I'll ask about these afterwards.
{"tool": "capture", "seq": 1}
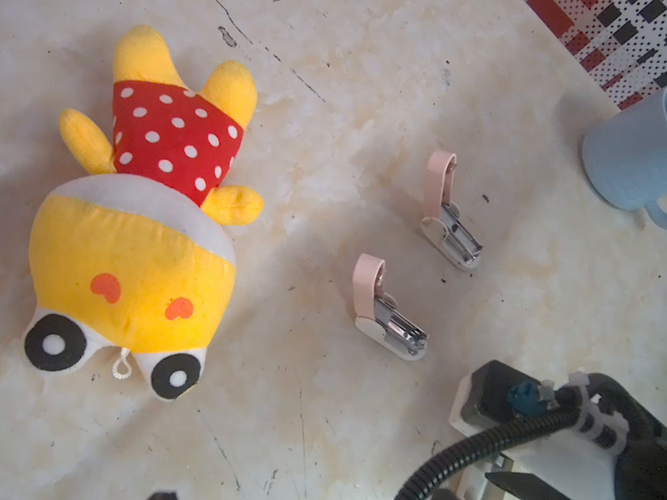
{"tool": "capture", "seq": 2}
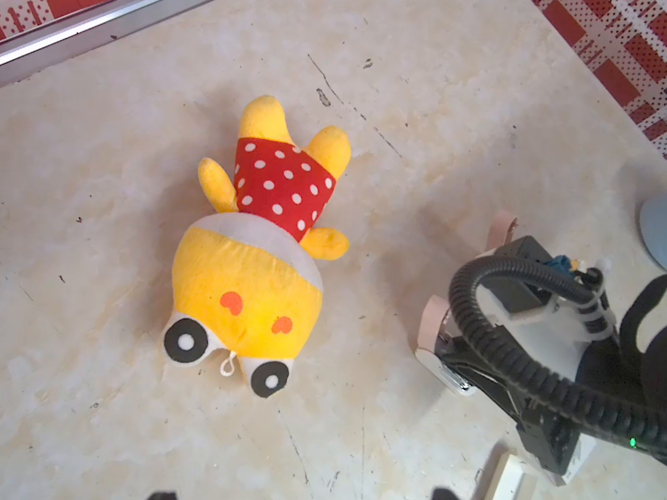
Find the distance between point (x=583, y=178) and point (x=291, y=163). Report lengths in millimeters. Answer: 390 millimeters
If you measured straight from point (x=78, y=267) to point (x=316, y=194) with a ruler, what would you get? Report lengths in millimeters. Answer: 199 millimeters
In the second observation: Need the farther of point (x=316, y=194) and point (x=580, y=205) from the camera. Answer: point (x=580, y=205)
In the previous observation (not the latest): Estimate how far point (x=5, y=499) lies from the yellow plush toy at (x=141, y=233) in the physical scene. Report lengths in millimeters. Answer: 167 millimeters
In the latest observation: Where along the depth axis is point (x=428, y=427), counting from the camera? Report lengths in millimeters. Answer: 371 millimeters
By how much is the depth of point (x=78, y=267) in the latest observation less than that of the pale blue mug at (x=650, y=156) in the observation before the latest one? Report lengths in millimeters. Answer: 141 millimeters
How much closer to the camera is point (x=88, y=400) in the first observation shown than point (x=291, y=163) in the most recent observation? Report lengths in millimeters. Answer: 94 millimeters
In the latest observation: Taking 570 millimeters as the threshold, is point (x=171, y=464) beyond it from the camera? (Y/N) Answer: N
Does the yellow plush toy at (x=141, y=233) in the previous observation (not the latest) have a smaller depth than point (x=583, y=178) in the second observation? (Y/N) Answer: Y
